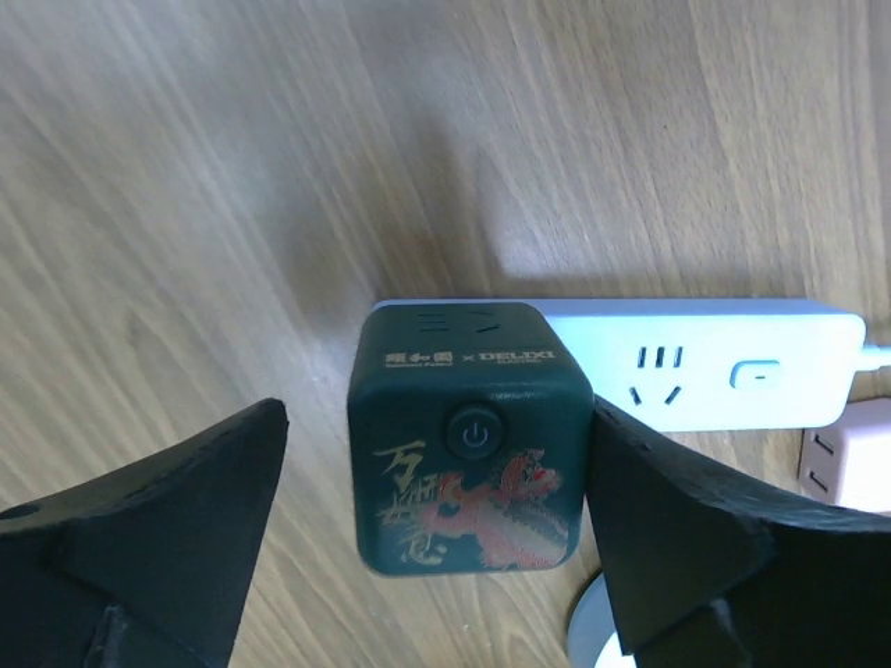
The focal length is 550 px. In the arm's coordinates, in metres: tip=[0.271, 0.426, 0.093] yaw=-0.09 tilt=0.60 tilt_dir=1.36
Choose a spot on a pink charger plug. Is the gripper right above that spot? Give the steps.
Pink charger plug: at (845, 455)
Where the gripper would land: (429, 409)
Error right in the image ≈ 0.161 m
Error up in the image ≈ -0.045 m
Image right, in the arm's axes = (cos(yaw), sin(yaw)) = (cos(-0.09), sin(-0.09)) = (0.996, -0.090)
Image up, in the arm's axes = (-sin(yaw), cos(yaw)) = (0.090, 0.996)
Move = error right * image right + error up * image up = 0.161 * (0.996, -0.090) + (-0.045) * (0.090, 0.996) = (0.156, -0.059) m
New position = tip + move = (0.271, 0.426) + (0.156, -0.059) = (0.427, 0.367) m
Length of the move = sqrt(0.156^2 + (-0.059)^2) = 0.167 m
Lined up (within 0.02 m)? 0.167 >= 0.02, so no
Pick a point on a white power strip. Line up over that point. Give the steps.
White power strip: at (688, 365)
Where the gripper would land: (429, 409)
Error right in the image ≈ 0.090 m
Error up in the image ≈ -0.002 m
Image right, in the arm's axes = (cos(yaw), sin(yaw)) = (cos(-0.09), sin(-0.09)) = (0.996, -0.090)
Image up, in the arm's axes = (-sin(yaw), cos(yaw)) = (0.090, 0.996)
Move = error right * image right + error up * image up = 0.090 * (0.996, -0.090) + (-0.002) * (0.090, 0.996) = (0.089, -0.010) m
New position = tip + move = (0.271, 0.426) + (0.089, -0.010) = (0.360, 0.416) m
Length of the move = sqrt(0.089^2 + (-0.010)^2) = 0.090 m
Lined up before moving (within 0.02 m)? 0.090 >= 0.02, so no
